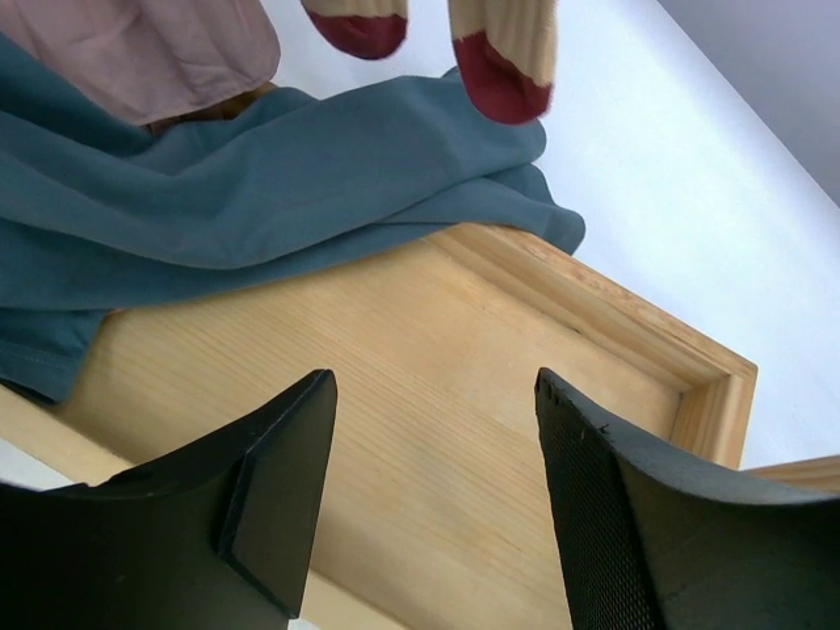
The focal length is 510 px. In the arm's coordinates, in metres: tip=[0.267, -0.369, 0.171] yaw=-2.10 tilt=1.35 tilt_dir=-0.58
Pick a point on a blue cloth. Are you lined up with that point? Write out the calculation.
Blue cloth: pixel (121, 217)
Where the gripper would land, going straight down: (365, 473)
Offset right in the picture ~ -0.117 m
Offset up in the picture ~ 0.077 m
Picture right, in the arm's axes = (cos(yaw), sin(yaw)) = (cos(-2.10), sin(-2.10)) = (-0.505, -0.863)
Picture up, in the arm's axes = (-sin(yaw), cos(yaw)) = (0.863, -0.505)
Move = offset right * picture right + offset up * picture up = -0.117 * (-0.505, -0.863) + 0.077 * (0.863, -0.505) = (0.126, 0.062) m
Goal = tip + move = (0.267, -0.369) + (0.126, 0.062) = (0.393, -0.307) m
Distance to move = sqrt(0.126**2 + 0.062**2) = 0.140 m
Lined up (within 0.02 m)? 0.140 >= 0.02, so no
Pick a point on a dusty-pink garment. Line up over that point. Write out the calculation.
Dusty-pink garment: pixel (152, 59)
Where the gripper would land, going straight down: (365, 473)
Offset right in the picture ~ -0.131 m
Offset up in the picture ~ 0.181 m
Picture right, in the arm's axes = (cos(yaw), sin(yaw)) = (cos(-2.10), sin(-2.10)) = (-0.505, -0.863)
Picture up, in the arm's axes = (-sin(yaw), cos(yaw)) = (0.863, -0.505)
Move = offset right * picture right + offset up * picture up = -0.131 * (-0.505, -0.863) + 0.181 * (0.863, -0.505) = (0.222, 0.022) m
Goal = tip + move = (0.267, -0.369) + (0.222, 0.022) = (0.489, -0.347) m
Distance to move = sqrt(0.222**2 + 0.022**2) = 0.223 m
Lined up already (within 0.02 m)? 0.223 >= 0.02, so no
